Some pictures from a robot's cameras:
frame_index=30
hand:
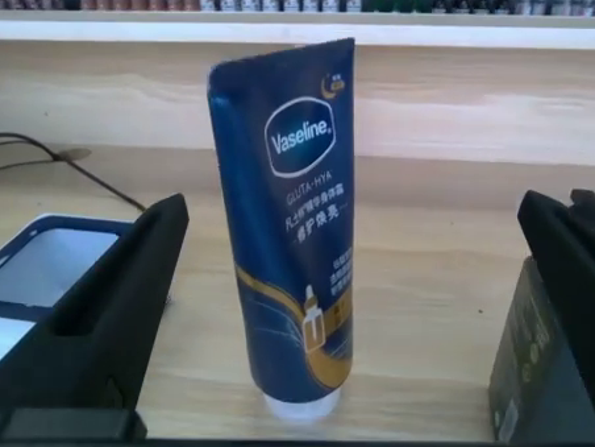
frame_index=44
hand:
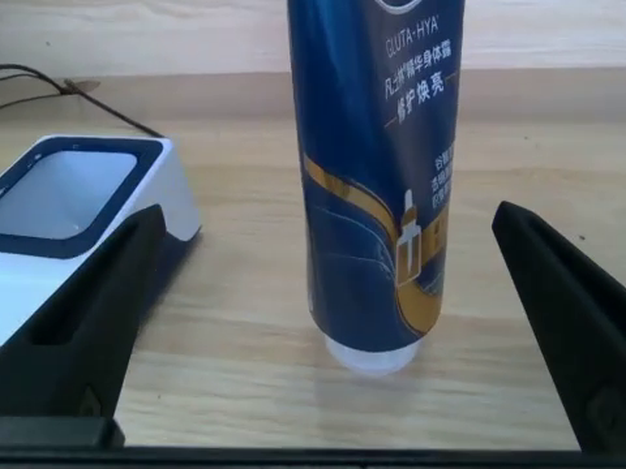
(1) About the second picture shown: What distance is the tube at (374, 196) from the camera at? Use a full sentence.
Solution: The tube at (374, 196) has a depth from the camera of 4.8 inches.
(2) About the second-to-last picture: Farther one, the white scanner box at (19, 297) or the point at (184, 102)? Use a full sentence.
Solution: Out of the white scanner box at (19, 297) and the point at (184, 102), the one further from the camera is the point at (184, 102).
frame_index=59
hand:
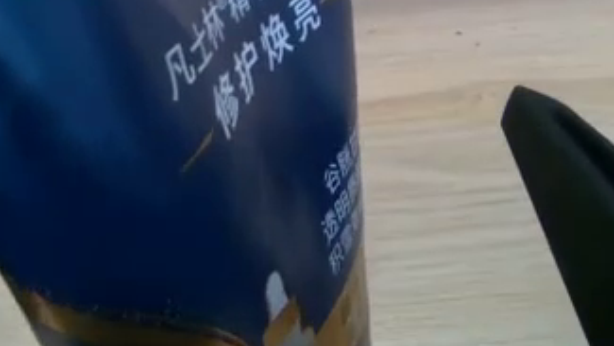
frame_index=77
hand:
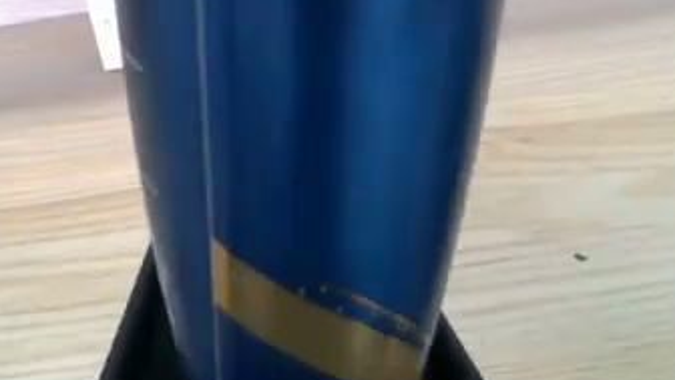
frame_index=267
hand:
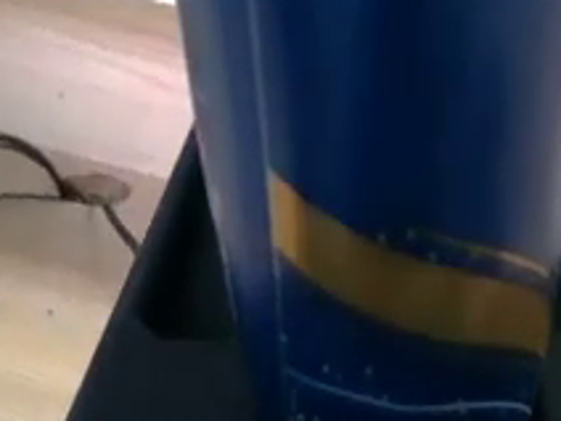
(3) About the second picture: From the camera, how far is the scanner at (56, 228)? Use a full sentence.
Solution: In camera coordinates, the scanner at (56, 228) has a depth of 9.6 inches.
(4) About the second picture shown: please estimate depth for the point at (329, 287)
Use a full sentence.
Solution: Looking through the camera, the point at (329, 287) is about 5.9 inches away.
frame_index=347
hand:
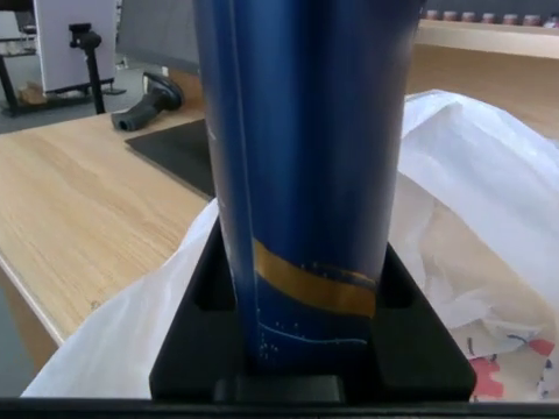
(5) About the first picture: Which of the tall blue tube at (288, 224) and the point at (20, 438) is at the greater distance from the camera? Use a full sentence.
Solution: Of the tall blue tube at (288, 224) and the point at (20, 438), the more remote from the camera is the tall blue tube at (288, 224).
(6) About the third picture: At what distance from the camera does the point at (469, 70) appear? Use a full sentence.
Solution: In camera coordinates, the point at (469, 70) has a depth of 12.4 inches.
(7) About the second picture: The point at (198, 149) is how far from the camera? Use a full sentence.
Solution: Measured from the camera, the point at (198, 149) is 15.5 inches away.
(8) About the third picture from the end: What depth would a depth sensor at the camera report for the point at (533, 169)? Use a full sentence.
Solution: From the look of it, the point at (533, 169) is 10.7 inches from the camera.
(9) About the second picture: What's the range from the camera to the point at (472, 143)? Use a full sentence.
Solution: The estimated depth of the point at (472, 143) from the camera is 14.4 inches.
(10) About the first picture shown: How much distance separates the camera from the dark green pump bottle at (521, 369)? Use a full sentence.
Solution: From the lens, the dark green pump bottle at (521, 369) is about 7.6 inches away.
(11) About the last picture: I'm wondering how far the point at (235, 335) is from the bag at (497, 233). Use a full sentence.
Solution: The real-world distance between the bag at (497, 233) and the point at (235, 335) is approximately 8.8 inches.
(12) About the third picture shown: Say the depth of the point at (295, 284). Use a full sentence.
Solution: The camera is separated from the point at (295, 284) by 3.3 inches.
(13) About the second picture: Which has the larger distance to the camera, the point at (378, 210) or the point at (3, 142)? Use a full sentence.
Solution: In terms of distance to the camera, between the point at (378, 210) and the point at (3, 142) the larger belongs to the point at (3, 142).
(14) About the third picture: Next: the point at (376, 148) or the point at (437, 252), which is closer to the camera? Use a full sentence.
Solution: Of the point at (376, 148) and the point at (437, 252), the one in front from the camera's view is the point at (437, 252).
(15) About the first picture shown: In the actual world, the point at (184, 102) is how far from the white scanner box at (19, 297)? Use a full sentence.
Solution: Between the point at (184, 102) and the white scanner box at (19, 297), the distance is 15.8 inches.
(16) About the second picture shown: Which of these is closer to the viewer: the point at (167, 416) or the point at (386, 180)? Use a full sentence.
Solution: Of the point at (167, 416) and the point at (386, 180), the shallower in depth is the point at (386, 180).
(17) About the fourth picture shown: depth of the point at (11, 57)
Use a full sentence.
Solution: The range from the camera to the point at (11, 57) is 15.7 inches.
